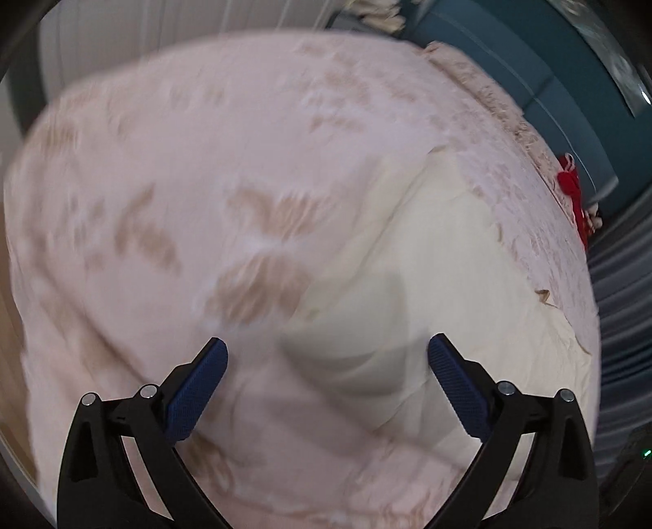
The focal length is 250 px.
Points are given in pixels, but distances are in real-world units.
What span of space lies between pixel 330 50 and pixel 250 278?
535mm

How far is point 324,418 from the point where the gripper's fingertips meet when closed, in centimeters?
6.1

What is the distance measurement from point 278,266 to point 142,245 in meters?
0.09

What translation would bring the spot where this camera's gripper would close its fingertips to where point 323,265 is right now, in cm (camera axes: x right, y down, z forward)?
(-0.1, -3.4, 4.8)

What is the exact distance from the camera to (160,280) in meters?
0.13

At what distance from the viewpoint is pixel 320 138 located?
0.24 metres

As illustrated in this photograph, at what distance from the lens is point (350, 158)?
24.7 cm

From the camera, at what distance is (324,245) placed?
0.612ft

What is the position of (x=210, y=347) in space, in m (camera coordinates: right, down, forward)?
(-0.053, 0.039, 0.104)

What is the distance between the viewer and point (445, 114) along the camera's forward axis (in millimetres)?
494

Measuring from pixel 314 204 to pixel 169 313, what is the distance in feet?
0.45

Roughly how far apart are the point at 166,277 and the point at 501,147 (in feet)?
3.18

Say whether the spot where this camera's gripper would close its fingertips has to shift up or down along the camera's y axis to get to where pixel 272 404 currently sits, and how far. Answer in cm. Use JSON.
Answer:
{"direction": "down", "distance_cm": 4.6}

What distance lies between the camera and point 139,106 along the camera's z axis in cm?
16.3

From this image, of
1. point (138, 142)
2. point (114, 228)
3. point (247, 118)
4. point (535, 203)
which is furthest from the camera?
point (535, 203)

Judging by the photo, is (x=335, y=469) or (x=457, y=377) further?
(x=335, y=469)

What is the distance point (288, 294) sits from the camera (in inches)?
6.26

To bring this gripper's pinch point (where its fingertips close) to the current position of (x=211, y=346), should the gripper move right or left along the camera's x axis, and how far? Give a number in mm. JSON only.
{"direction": "left", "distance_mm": 53}

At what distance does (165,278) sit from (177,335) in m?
0.04

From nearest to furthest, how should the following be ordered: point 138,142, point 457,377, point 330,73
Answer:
1. point 457,377
2. point 138,142
3. point 330,73

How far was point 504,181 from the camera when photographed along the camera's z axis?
482mm

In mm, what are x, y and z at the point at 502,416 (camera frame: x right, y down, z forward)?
(50, 44, 48)

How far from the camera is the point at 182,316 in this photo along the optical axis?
125 millimetres

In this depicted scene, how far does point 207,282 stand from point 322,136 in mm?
194

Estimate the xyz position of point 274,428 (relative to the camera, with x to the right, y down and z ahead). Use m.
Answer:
(-0.029, 0.095, 0.121)

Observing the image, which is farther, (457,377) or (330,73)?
(330,73)
